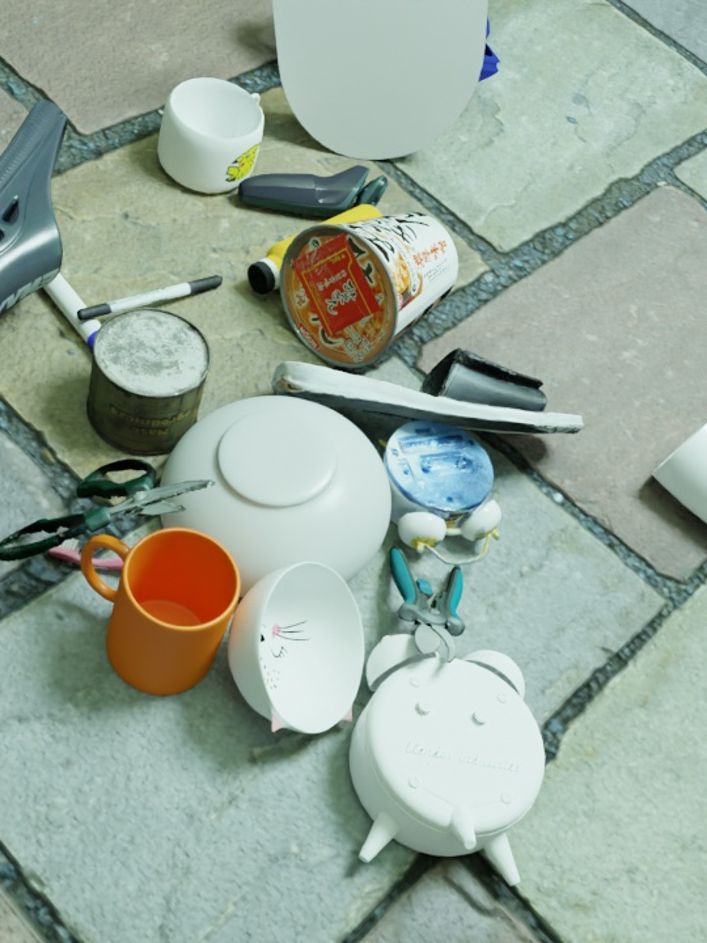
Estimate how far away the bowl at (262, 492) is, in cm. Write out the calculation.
Endpoints: (160, 483), (389, 483)
Actual size ≈ 17.0 cm
Size in the image = 389 − 160 = 229 px
Focal length ≈ 1200 px
Depth = focal length × actual size / size in the image = 1200 × 17.0 / 229 = 89.1 cm
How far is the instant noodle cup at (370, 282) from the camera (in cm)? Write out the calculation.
Endpoints: (280, 278), (457, 278)
Actual size ≈ 15.3 cm
Size in the image = 457 − 280 = 177 px
Depth = focal length × actual size / size in the image = 1200 × 15.3 / 177 = 103.7 cm
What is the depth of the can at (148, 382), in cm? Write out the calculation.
Endpoints: (148, 309), (148, 456)
Actual size ≈ 11.4 cm
Size in the image = 456 − 309 = 147 px
Depth = focal length × actual size / size in the image = 1200 × 11.4 / 147 = 93.1 cm
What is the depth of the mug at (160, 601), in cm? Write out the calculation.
Endpoints: (161, 528), (161, 694)
Actual size ≈ 11.3 cm
Size in the image = 694 − 528 = 166 px
Depth = focal length × actual size / size in the image = 1200 × 11.3 / 166 = 81.7 cm
